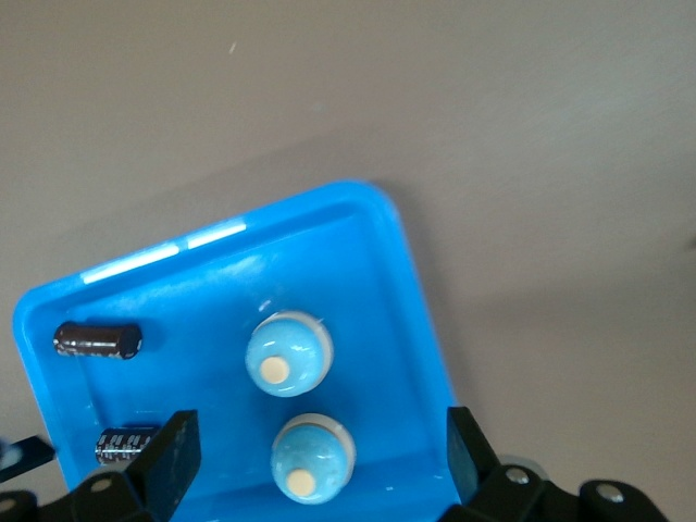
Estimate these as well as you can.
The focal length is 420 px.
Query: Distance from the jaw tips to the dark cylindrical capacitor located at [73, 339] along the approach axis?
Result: 17.4 cm
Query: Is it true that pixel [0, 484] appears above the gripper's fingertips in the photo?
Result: no
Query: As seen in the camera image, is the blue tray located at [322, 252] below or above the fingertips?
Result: above
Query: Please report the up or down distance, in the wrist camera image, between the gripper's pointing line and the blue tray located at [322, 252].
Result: up: 4.9 cm
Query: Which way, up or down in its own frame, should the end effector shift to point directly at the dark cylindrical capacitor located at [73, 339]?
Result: down
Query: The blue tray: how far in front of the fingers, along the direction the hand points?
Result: 16.5 cm
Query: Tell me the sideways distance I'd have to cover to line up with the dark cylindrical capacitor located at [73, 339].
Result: left: 21.1 cm
